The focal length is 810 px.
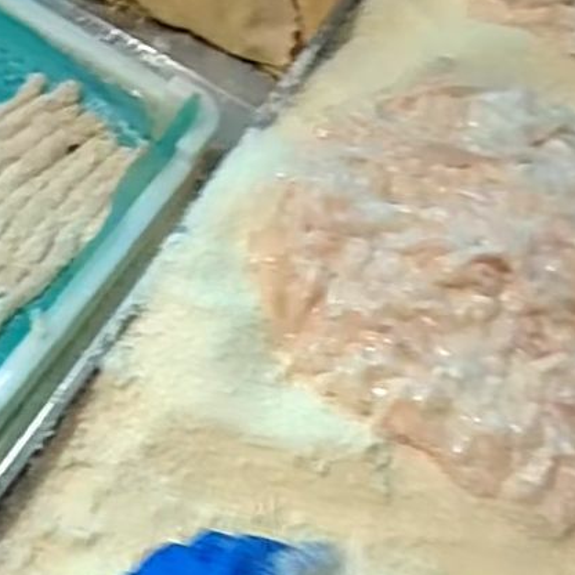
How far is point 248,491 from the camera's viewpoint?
17.59 inches

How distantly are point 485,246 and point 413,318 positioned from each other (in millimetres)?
58

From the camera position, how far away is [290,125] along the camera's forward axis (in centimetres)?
54.3

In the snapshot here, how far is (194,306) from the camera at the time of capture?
1.530 ft

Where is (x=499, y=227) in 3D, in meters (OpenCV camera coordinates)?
(0.124, -0.035, 0.480)

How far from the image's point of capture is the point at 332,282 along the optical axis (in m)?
0.472

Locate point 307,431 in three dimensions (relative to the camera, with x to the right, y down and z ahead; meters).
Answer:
(0.011, 0.078, 0.444)

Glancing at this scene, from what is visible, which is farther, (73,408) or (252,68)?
(252,68)

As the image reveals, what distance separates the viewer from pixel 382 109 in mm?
524

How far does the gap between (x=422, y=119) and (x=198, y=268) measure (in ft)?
0.577

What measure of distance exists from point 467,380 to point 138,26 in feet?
1.328

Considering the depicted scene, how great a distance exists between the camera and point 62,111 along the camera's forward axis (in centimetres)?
58.7

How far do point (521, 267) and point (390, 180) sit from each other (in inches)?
3.71

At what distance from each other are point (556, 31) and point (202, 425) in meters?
0.388

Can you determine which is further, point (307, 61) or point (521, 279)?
point (307, 61)

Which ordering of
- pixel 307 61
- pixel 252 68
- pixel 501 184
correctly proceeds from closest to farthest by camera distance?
pixel 501 184 < pixel 307 61 < pixel 252 68

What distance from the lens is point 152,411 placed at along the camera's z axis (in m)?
0.447

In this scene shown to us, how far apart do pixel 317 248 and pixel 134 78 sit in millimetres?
202

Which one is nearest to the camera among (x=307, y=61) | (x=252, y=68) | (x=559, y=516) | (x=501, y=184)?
(x=559, y=516)

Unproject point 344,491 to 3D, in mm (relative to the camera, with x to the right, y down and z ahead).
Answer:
(31, 110, 443)

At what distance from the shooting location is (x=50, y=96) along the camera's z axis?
0.592 m

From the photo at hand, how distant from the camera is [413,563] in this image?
0.446 meters
